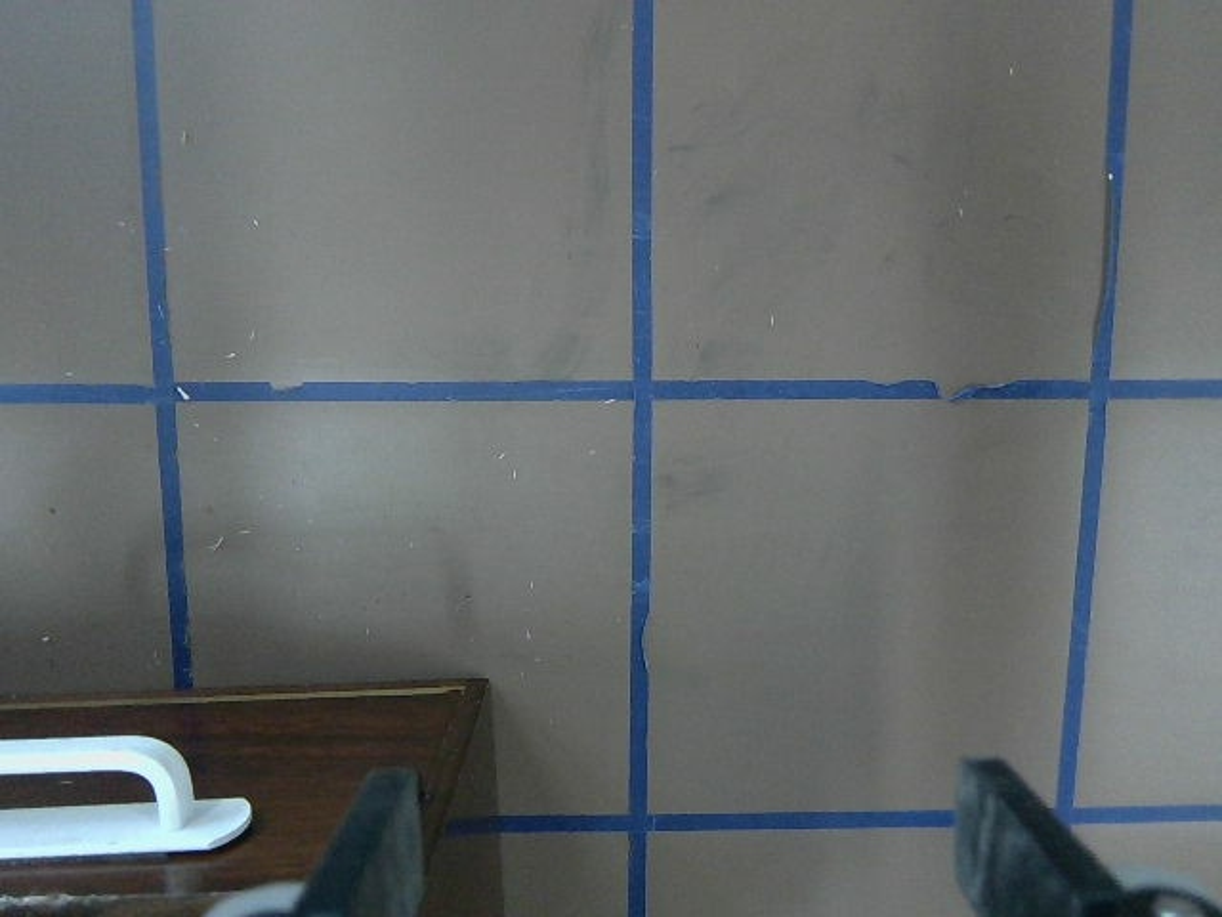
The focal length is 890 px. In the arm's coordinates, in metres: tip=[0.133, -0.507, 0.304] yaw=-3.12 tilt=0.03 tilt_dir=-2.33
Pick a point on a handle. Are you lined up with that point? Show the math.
Handle: pixel (115, 833)
Where the gripper would land: (629, 527)
Gap right in the picture ≈ -0.205 m
Gap up in the picture ≈ -0.097 m
Picture right, in the arm's axes = (cos(yaw), sin(yaw)) = (cos(-3.12), sin(-3.12)) = (-1.000, -0.022)
Picture up, in the arm's axes = (-sin(yaw), cos(yaw)) = (0.022, -1.000)
Move = gap right × picture right + gap up × picture up = -0.205 × (-1.000, -0.022) + (-0.097) × (0.022, -1.000) = (0.203, 0.102) m
Goal = tip + move = (0.133, -0.507) + (0.203, 0.102) = (0.336, -0.405) m
Distance to move = √(0.203² + 0.102²) = 0.227 m
Lined up (within 0.02 m)? 0.227 ≥ 0.02, so no
